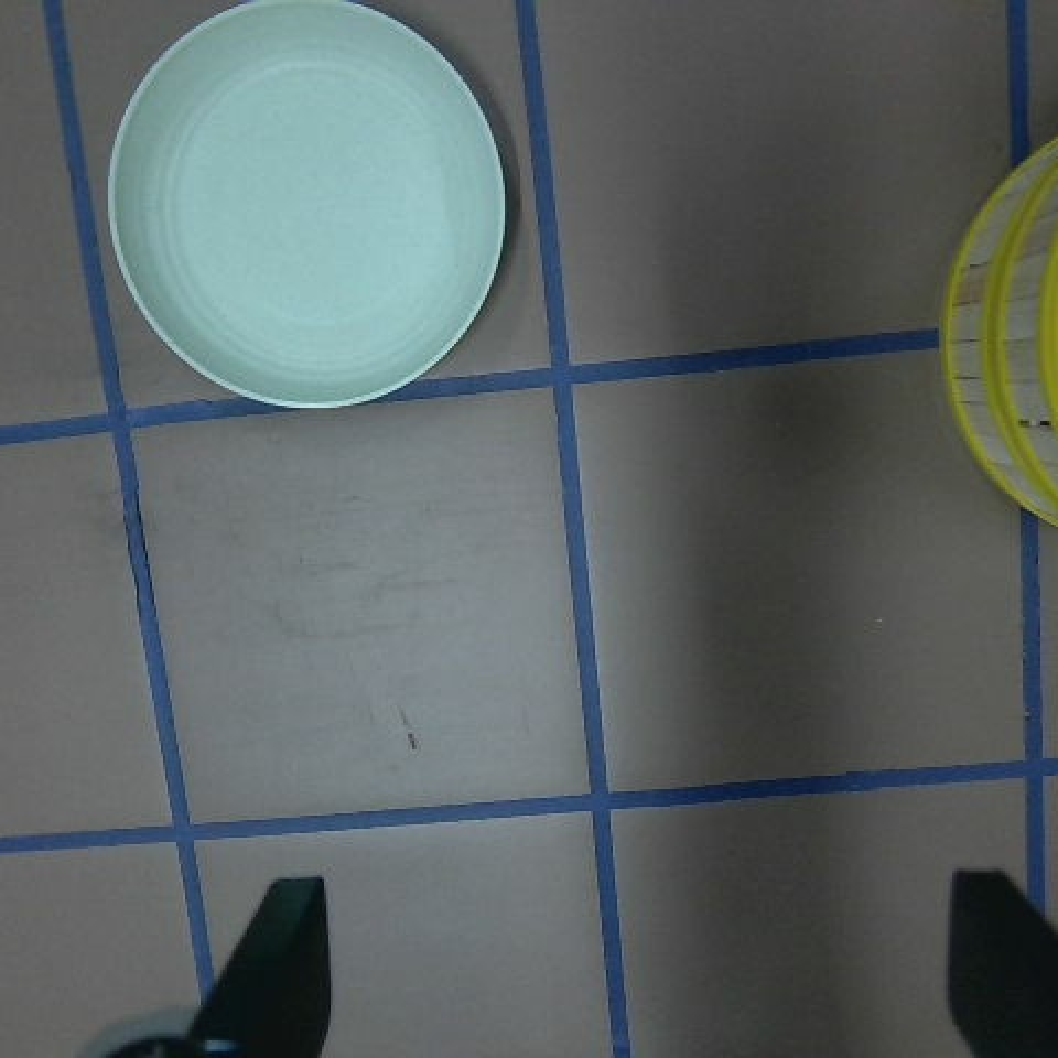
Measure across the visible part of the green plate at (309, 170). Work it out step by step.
True span ≈ 19.9 cm
Edge pixels: (109, 203), (503, 203)
Span in pixels = 503 - 109 = 394 px
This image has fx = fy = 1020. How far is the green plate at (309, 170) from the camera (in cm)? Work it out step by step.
Depth = focal length × true span / span in pixels = 1020 × 19.9 / 394 = 51.5 cm
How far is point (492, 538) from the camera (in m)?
0.557
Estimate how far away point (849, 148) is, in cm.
51.9
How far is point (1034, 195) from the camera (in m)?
0.453
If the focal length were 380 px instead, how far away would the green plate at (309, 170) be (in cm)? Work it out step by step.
Depth = focal length × true span / span in pixels = 380 × 19.9 / 394 = 19.2 cm
